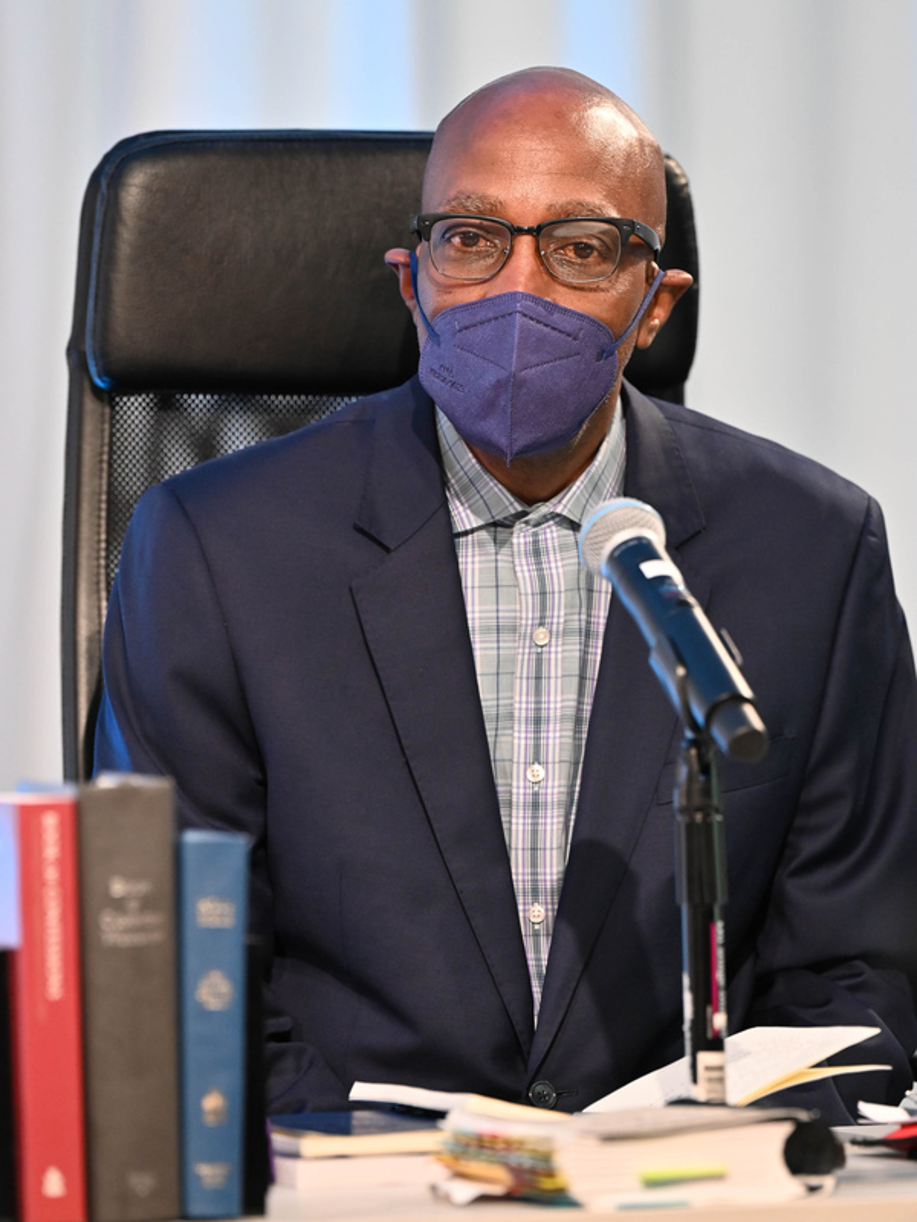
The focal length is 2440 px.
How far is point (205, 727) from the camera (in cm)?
152.6
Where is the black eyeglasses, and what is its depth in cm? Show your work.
Position in the image: (552, 243)
Edges: (414, 231), (659, 246)
Apparent size = √((659 - 414)² + (246 - 231)²) = 245 px
Actual size ≈ 15.8 cm
Depth = focal length · actual size / apparent size = 2440 · 15.8 / 245 = 157.4 cm
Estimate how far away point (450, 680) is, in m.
1.54
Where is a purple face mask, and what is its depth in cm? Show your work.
Position in the image: (518, 368)
Edges: (421, 371), (616, 368)
Apparent size = √((616 - 421)² + (371 - 368)²) = 195 px
Actual size ≈ 12.4 cm
Depth = focal length · actual size / apparent size = 2440 · 12.4 / 195 = 155.2 cm
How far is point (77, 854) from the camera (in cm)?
107.2
